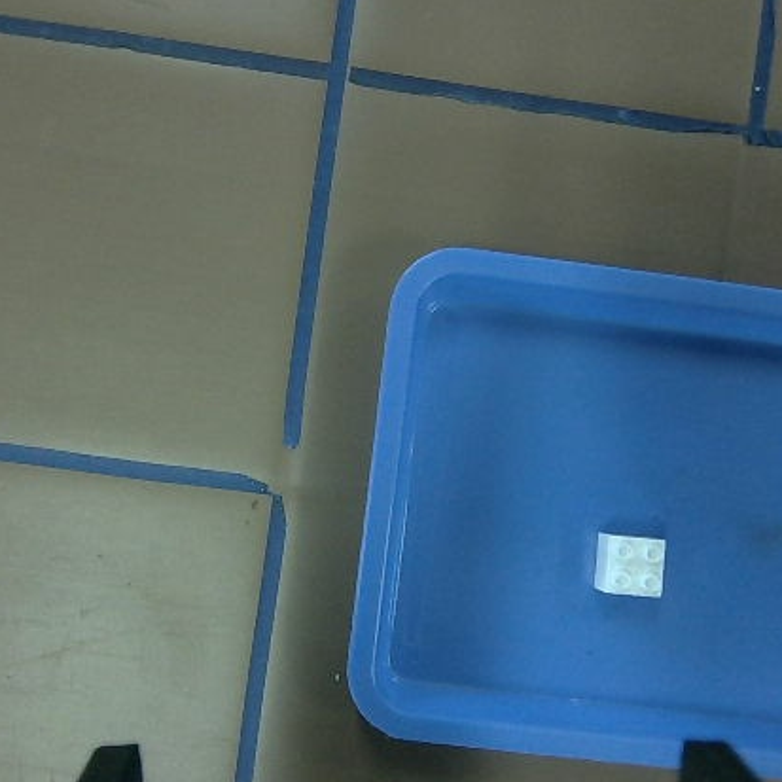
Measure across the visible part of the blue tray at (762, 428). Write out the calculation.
Actual size ≈ 24.3 cm
Opposite edges: (641, 761), (694, 279)
Apparent size = √((694 - 641)² + (761 - 279)²) = 485 px
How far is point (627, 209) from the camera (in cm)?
49.1
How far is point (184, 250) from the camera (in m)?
0.480
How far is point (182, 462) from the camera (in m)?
0.483
